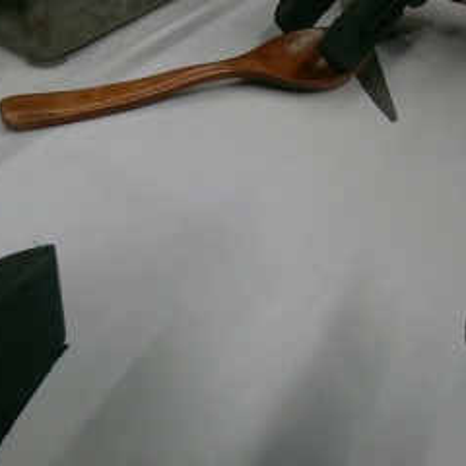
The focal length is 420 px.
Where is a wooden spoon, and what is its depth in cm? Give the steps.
Location: (286, 63)
Opposite edges: (3, 102), (322, 58)
Apparent size = sqrt((322 - 3)^2 + (102 - 58)^2) = 322 px
Real size ≈ 14.7 cm
Depth = focal length * real size / apparent size = 420 * 14.7 / 322 = 19.2 cm
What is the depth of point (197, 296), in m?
0.136
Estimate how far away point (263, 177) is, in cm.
17.3
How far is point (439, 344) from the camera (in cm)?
13.6
